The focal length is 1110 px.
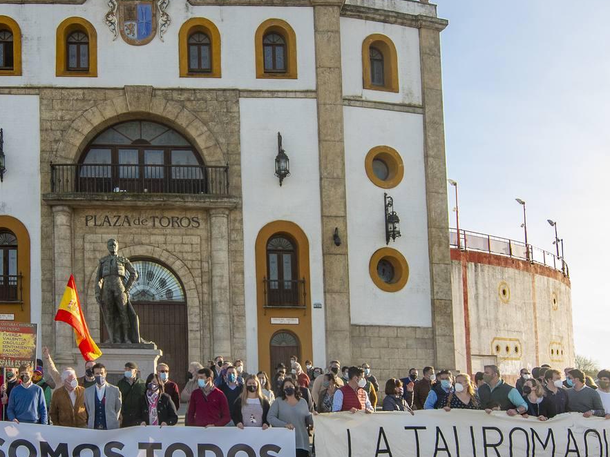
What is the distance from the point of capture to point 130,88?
1128 inches

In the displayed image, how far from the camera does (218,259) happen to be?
28.2m

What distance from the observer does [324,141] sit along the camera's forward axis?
2912cm

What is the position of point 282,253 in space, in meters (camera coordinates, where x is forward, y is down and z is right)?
(28.88, 0.64, -0.59)

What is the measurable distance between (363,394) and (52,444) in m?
4.72

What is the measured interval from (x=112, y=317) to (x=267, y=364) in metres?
6.44

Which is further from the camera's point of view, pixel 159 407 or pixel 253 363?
pixel 253 363

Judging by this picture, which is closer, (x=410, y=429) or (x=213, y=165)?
(x=410, y=429)

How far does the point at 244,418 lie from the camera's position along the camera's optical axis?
1405 centimetres

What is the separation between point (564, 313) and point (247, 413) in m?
29.0

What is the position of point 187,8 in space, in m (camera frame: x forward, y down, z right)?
(29.40, -5.85, -3.12)

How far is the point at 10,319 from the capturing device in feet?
89.1

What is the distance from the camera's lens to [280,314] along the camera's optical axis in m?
28.3

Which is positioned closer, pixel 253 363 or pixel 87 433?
pixel 87 433

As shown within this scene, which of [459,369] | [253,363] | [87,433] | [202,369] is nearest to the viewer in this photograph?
[87,433]

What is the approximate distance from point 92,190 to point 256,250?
4.48 m

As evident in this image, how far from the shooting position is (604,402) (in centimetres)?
1509

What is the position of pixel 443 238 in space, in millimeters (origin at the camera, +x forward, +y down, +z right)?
(29585, 264, 3672)

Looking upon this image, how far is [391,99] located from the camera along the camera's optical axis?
30.2 m

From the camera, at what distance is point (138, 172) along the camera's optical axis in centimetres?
2881

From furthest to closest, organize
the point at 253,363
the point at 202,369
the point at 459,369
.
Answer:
the point at 459,369 → the point at 253,363 → the point at 202,369

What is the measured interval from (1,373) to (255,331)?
11225mm

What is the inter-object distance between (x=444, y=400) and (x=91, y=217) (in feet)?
48.7
